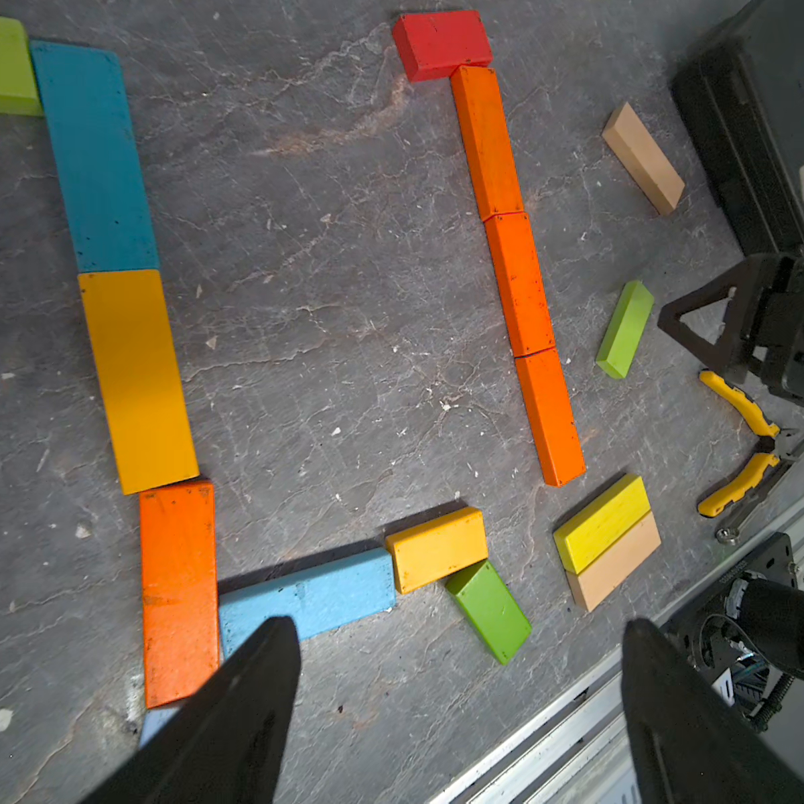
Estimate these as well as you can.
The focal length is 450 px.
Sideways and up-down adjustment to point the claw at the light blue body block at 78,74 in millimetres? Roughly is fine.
160 millimetres to the left and 114 millimetres up, roughly.
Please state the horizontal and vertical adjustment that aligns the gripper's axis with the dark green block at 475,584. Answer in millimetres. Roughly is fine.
To line the gripper up with the dark green block at 475,584 in its own frame, it should move 12 millimetres to the right and 137 millimetres down.
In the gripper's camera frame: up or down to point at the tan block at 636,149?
Go up to aim at the tan block at 636,149.
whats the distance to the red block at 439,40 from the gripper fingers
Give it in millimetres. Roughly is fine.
It's 313 millimetres.
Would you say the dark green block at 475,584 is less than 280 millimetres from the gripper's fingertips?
Yes
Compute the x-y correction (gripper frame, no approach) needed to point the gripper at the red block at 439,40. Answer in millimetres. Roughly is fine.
To center the red block at 439,40 on the tool axis, the gripper moves 10 millimetres to the left and 144 millimetres up.
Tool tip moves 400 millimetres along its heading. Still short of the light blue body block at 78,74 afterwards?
No
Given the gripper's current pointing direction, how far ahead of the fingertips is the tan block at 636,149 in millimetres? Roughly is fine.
352 millimetres in the pointing direction.
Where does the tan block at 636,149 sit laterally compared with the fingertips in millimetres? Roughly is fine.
Best guess: 149 millimetres to the right.
